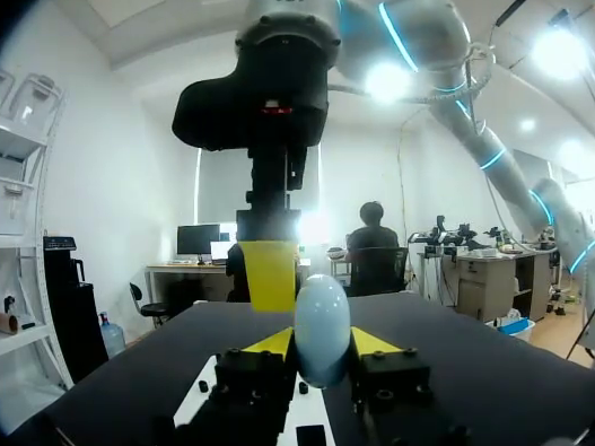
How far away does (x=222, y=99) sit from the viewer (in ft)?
0.440

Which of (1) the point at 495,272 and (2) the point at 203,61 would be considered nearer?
(1) the point at 495,272

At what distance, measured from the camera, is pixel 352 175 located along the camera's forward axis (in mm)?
2784

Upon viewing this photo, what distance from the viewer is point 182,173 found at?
2795mm

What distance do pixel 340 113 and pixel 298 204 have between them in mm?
1244

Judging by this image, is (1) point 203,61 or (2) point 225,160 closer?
(1) point 203,61

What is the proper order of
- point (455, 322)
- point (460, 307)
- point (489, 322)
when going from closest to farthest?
point (455, 322) < point (489, 322) < point (460, 307)

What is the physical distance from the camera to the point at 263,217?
13.2 centimetres

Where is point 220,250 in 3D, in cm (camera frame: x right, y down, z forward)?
(-75.9, 25.6, 224.9)

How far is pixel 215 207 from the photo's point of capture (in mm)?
2742

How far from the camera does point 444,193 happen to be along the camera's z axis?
262.5cm

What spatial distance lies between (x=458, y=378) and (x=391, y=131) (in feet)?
10.420

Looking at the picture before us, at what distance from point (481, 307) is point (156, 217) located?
10.220ft

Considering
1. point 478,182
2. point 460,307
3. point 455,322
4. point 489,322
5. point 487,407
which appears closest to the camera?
point 487,407

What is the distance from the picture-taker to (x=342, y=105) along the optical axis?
2503mm

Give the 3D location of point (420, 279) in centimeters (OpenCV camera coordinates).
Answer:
(142.5, 64.6, 244.4)

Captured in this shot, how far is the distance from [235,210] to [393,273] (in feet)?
6.166

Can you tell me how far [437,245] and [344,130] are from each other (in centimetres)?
182.9

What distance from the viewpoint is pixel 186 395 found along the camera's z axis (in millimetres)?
198

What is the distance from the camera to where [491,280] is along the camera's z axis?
3.943 ft

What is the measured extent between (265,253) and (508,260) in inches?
73.78

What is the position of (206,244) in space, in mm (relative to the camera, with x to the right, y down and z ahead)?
(-970, 213, 2380)

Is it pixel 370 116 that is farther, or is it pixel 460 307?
pixel 370 116
